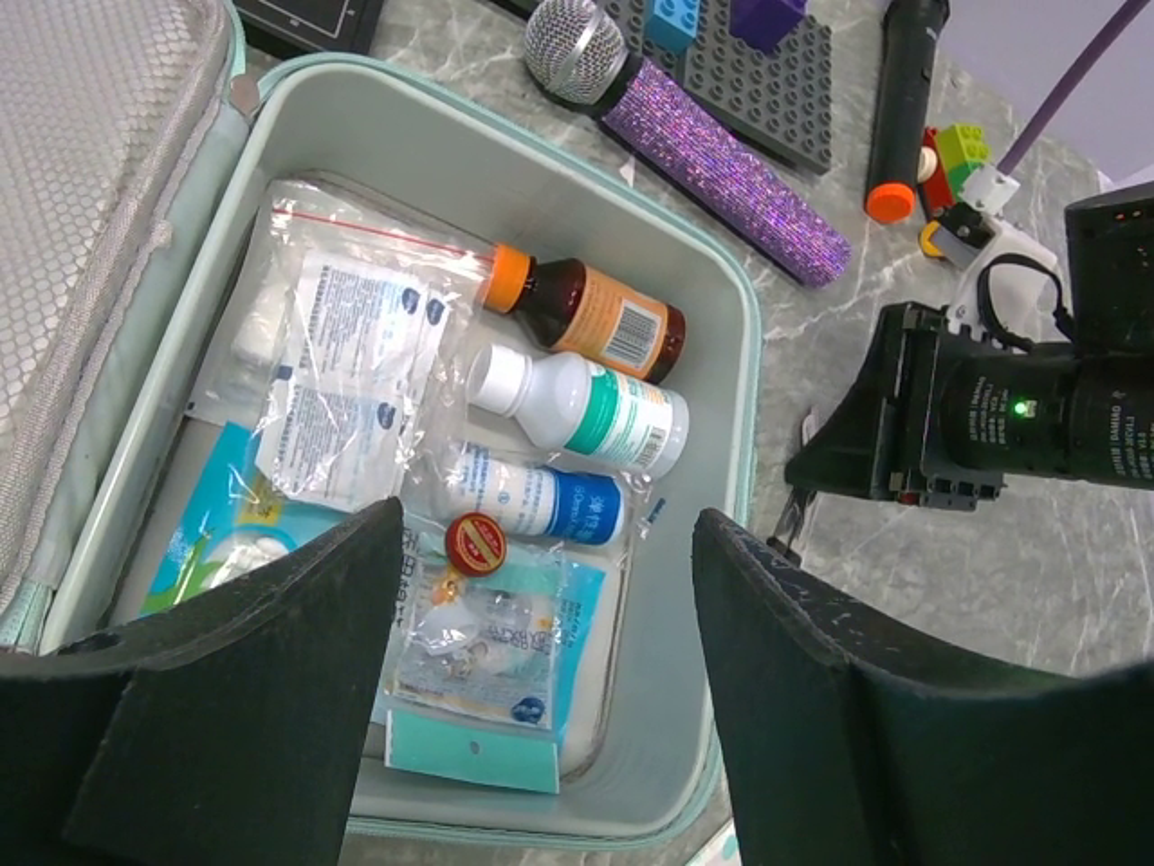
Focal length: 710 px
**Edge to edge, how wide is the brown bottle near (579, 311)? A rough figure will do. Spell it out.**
Thirty-nine millimetres

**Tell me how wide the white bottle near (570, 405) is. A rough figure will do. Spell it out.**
Thirty-nine millimetres

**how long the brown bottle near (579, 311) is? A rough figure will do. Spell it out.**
Ninety-eight millimetres

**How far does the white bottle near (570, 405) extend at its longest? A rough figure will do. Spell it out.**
One hundred three millimetres

